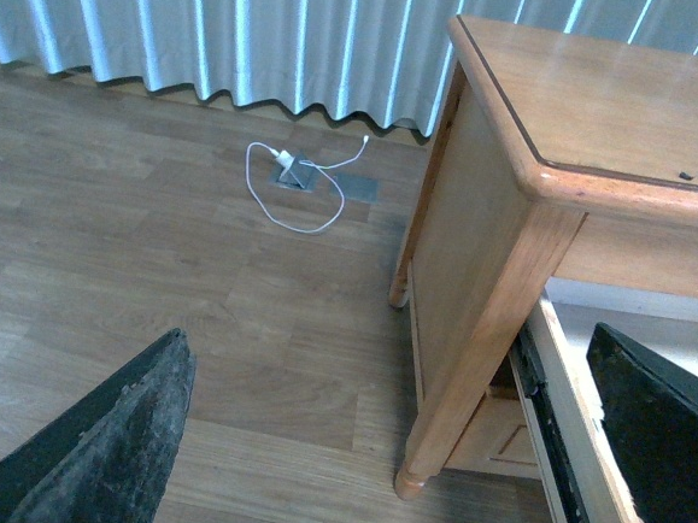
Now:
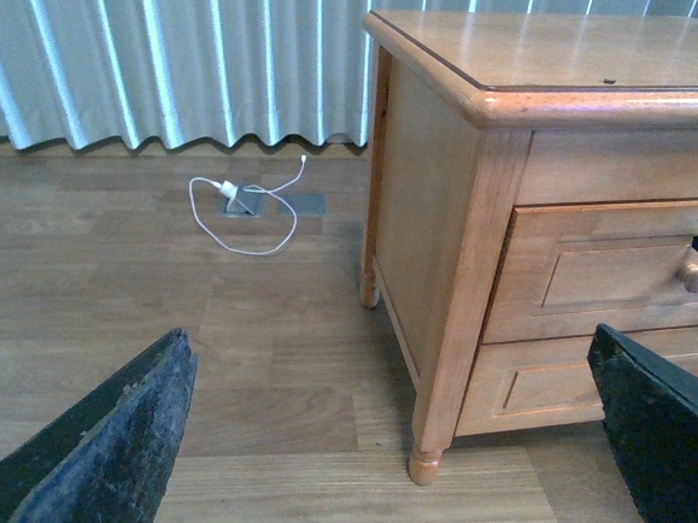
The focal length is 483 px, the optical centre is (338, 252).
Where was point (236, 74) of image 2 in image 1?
[316, 42]
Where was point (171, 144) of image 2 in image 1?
[240, 101]
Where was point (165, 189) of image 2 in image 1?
[225, 147]
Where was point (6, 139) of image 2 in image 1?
[89, 69]
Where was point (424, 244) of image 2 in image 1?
[456, 279]
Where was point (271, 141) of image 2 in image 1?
[337, 116]
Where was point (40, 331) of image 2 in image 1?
[84, 267]
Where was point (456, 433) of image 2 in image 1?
[446, 464]
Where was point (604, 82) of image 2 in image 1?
[680, 177]
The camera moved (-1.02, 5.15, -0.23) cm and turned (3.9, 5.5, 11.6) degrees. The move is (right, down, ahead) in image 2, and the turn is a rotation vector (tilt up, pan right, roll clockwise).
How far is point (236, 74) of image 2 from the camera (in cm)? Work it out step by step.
Match in image 1: (316, 42)
Lens distortion: small
Without the rotation = (316, 42) rotated by (-3.9, -5.5, -11.6) degrees = (233, 91)
Parallax in y = 91 − 74 = 17 px
Pixels from centre = 91 − 252 = -161 px
Depth = (focal length × move down − pixels from centre × move ahead) ÷ parallax = (483 × 5.15 − (-161) × (-0.23)) ÷ 17 = (2487.45 − 37.03) ÷ 17 = 2450.42 ÷ 17 = 144.1 cm
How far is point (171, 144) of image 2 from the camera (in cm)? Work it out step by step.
Match in image 1: (240, 101)
Lens distortion: small
Without the rotation = (240, 101) rotated by (-3.9, -5.5, -11.6) degrees = (167, 160)
Parallax in y = 160 − 144 = 16 px
Pixels from centre = 160 − 252 = -92 px
Depth = (focal length × move down − pixels from centre × move ahead) ÷ parallax = (483 × 5.15 − (-92) × (-0.23)) ÷ 16 = (2487.45 − 21.16) ÷ 16 = 2466.29 ÷ 16 = 154.1 cm
